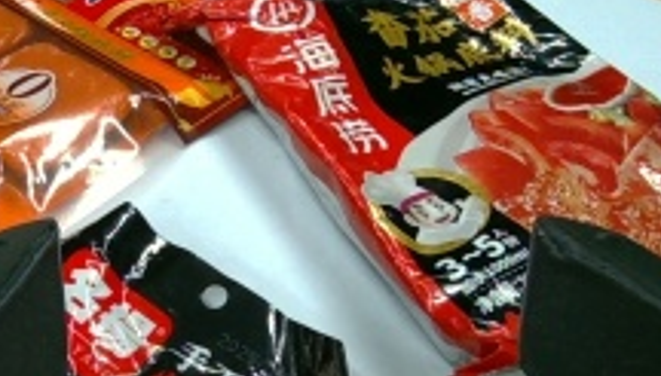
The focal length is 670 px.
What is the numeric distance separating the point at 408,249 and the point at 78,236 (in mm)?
106

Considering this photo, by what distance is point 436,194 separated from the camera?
22.3cm

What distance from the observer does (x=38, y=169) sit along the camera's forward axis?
22.8 cm

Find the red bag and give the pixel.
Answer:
(488,136)

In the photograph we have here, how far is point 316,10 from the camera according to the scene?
27.3 centimetres

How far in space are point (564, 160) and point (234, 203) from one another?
114 mm

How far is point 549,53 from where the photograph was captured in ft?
0.963

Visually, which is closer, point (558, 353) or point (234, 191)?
point (558, 353)

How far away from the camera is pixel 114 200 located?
0.243 metres

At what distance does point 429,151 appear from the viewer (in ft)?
0.785

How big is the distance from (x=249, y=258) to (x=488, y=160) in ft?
0.285

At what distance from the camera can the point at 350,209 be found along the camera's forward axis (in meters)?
0.218

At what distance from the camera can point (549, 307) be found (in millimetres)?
97

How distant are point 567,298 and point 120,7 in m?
0.276

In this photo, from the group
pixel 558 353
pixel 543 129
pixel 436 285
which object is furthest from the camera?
pixel 543 129

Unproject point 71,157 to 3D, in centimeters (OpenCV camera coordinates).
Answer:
(-9.6, -1.1, 23.6)

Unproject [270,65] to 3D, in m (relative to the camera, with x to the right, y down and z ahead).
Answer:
(-0.023, -0.046, 0.254)

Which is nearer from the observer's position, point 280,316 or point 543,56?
point 280,316
